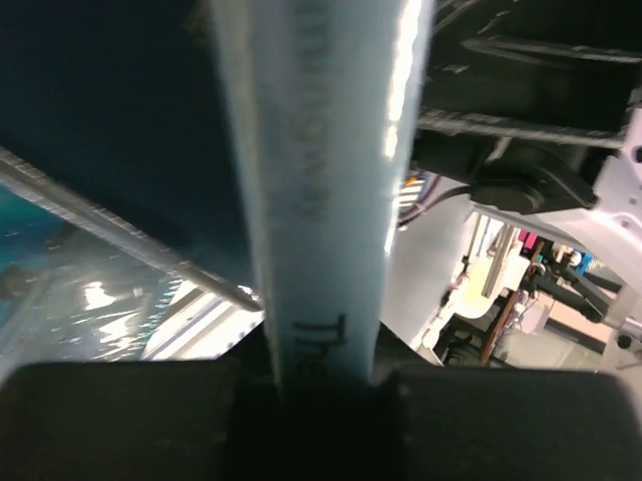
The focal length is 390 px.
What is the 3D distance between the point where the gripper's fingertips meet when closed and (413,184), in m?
0.29

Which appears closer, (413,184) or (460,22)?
(460,22)

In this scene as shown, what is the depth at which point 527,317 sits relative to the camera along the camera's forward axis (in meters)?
3.79

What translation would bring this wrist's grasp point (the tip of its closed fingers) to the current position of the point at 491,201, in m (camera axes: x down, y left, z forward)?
(-0.051, -0.134, 0.167)

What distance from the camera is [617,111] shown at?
112 millimetres

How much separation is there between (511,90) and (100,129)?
12.3cm

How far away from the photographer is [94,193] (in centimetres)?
12.8

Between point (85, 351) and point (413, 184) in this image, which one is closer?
point (85, 351)

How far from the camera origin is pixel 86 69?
0.349ft

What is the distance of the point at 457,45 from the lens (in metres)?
0.11

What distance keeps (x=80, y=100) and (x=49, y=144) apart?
1.6 centimetres

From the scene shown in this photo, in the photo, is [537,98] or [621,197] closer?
[537,98]

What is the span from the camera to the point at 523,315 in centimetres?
379.7

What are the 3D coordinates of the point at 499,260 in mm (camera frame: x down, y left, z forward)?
(59, -560, 1273)

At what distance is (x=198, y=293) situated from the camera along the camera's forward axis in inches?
7.39

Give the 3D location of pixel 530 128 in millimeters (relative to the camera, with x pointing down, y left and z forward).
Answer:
(-34, -60, 115)

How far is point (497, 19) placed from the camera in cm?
10.9

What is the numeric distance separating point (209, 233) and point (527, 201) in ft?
0.77

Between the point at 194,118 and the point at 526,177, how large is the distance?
24.3 centimetres

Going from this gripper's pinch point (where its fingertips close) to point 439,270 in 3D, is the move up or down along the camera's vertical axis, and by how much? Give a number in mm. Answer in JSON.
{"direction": "down", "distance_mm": 32}

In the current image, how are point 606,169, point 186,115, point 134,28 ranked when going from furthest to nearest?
point 606,169 → point 186,115 → point 134,28

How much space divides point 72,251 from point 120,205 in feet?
0.07

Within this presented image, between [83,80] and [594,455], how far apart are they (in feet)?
0.44

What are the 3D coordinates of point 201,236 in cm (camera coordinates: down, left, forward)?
(-0.2, 5.4, 16.9)

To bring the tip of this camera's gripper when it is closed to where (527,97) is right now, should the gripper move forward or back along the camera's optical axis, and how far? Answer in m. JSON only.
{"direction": "back", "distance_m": 0.035}

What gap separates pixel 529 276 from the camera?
4.432ft

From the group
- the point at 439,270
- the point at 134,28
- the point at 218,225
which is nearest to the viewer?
the point at 134,28
